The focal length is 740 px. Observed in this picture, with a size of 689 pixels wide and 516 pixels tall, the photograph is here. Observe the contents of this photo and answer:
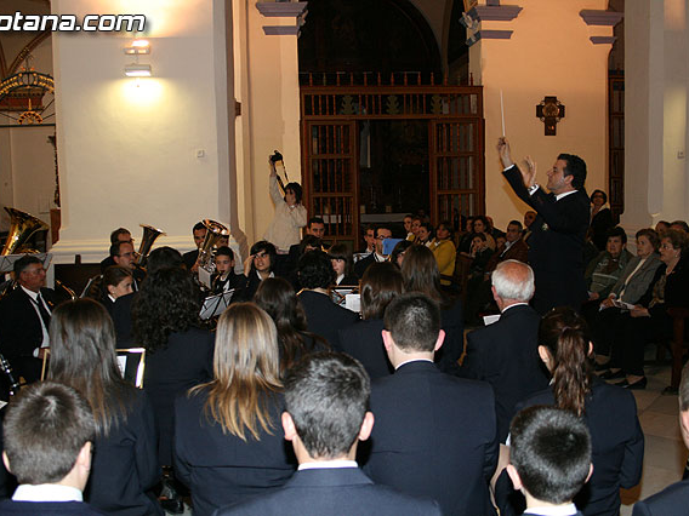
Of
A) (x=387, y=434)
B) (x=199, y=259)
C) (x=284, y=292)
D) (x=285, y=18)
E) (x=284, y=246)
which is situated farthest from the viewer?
(x=285, y=18)

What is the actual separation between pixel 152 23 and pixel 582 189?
4997mm

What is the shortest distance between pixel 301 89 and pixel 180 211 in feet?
13.0

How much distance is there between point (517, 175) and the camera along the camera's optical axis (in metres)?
4.39

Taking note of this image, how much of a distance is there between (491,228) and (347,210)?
2.33 metres

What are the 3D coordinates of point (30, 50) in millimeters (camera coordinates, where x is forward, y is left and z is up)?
(15640, 6633, 4401)

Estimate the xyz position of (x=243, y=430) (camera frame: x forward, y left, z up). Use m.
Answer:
(2.45, 0.34, -0.57)

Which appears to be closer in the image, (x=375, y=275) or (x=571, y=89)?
(x=375, y=275)

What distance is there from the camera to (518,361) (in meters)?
3.44

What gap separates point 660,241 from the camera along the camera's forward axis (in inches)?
248

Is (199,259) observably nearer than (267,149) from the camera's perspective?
Yes

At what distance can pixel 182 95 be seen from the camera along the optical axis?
301 inches

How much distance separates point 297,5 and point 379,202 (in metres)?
5.70

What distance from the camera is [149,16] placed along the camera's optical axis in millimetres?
7524

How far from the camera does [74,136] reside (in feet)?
25.0

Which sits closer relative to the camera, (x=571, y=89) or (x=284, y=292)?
(x=284, y=292)

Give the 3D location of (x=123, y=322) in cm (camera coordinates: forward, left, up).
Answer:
(452, 136, -40)

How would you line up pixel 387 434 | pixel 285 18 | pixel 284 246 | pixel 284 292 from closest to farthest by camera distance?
pixel 387 434 < pixel 284 292 < pixel 284 246 < pixel 285 18

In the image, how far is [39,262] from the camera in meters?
5.22

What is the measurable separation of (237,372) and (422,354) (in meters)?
0.65

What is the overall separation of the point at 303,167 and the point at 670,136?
5036 millimetres

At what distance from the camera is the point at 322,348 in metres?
3.46

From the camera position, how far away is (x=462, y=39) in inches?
588
